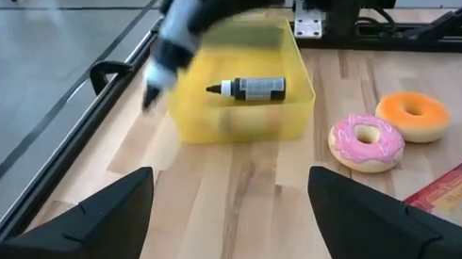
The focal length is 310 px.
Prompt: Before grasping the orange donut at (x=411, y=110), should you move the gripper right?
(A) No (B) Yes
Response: (B)

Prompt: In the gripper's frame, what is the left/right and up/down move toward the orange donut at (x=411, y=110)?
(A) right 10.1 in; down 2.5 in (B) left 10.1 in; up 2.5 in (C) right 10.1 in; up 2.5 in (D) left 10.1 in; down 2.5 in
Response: (A)

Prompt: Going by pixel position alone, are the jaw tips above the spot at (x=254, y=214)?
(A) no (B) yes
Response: (B)

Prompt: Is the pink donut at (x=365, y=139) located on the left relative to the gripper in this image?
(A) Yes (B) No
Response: (B)

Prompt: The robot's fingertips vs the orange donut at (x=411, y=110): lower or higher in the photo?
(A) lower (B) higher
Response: (A)

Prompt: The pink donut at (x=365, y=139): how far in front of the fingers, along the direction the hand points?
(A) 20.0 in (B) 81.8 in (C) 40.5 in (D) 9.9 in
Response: (D)

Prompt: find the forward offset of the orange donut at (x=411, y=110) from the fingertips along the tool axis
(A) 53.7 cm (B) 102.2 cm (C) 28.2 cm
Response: (C)

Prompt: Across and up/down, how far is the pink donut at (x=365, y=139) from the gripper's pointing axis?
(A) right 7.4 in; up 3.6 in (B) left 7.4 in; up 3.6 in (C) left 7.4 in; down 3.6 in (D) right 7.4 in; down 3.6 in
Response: (D)

